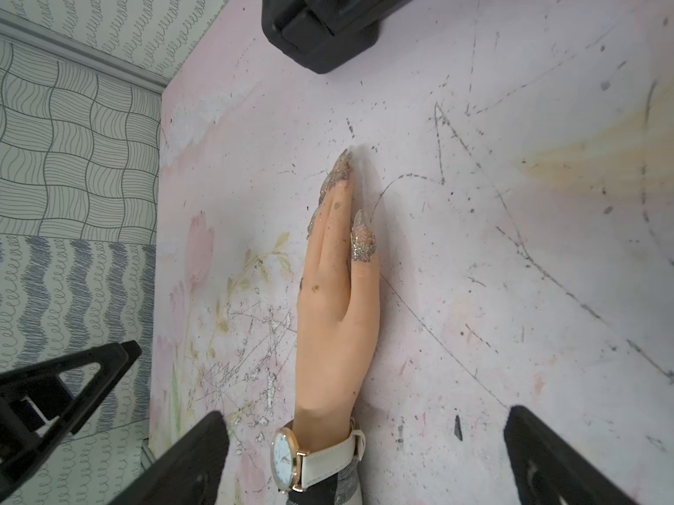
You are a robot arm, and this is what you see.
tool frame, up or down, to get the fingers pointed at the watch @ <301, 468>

down

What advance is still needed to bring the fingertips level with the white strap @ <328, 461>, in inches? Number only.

1.8

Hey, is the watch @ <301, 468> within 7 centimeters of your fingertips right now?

No.

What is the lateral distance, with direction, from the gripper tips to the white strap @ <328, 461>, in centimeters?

left 2.3

